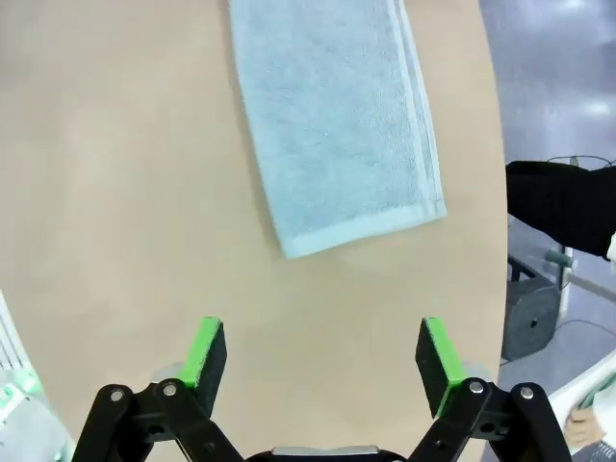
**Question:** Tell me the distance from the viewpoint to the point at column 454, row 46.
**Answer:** Approx. 31.5 cm

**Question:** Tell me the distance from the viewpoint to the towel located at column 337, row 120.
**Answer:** Approx. 30.9 cm

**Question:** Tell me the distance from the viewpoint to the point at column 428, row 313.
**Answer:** Approx. 37.4 cm

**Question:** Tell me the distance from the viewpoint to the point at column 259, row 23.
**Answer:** Approx. 27.8 cm

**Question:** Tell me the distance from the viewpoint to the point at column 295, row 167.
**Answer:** Approx. 31.2 cm

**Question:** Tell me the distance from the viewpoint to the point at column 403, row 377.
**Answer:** Approx. 38.7 cm

